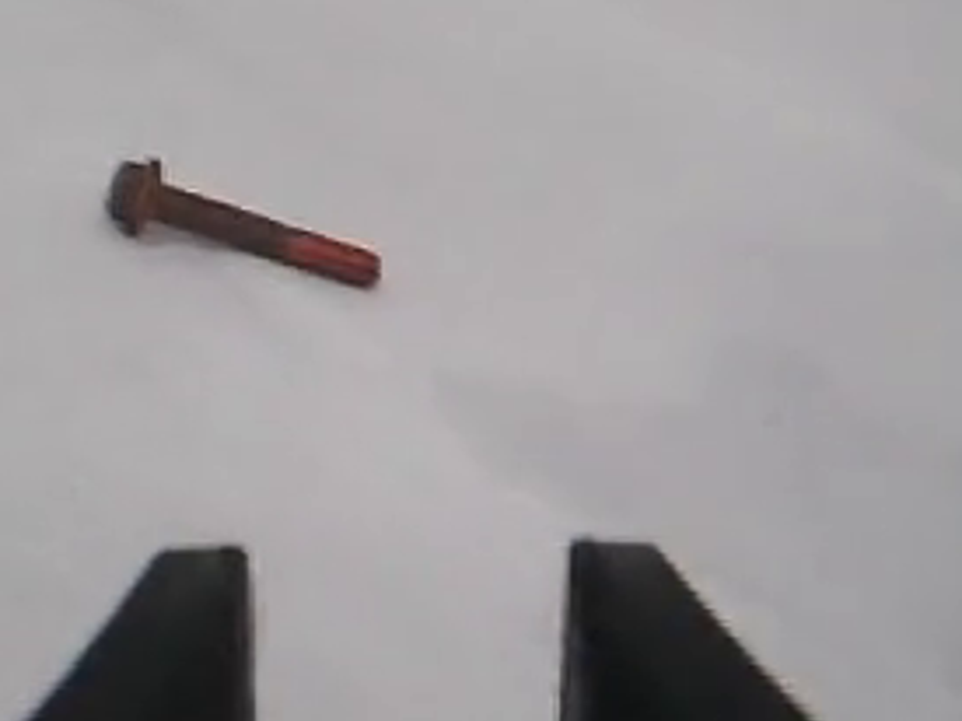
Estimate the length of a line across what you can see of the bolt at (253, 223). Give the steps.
Physical span ~ 7.1 cm
Edge pixels: (111, 190), (376, 252)
Span in the image = sqrt((376 - 111)**2 + (252 - 190)**2) = 272 px
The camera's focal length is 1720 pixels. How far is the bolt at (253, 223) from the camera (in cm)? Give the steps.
Depth = focal length * physical span / span in the image = 1720 * 7.1 / 272 = 44.9 cm
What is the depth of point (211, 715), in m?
0.097
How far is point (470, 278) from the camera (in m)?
0.472
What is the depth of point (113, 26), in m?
0.532
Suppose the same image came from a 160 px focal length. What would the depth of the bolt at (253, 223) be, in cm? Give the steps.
Depth = focal length * physical span / span in the image = 160 * 7.1 / 272 = 4.2 cm
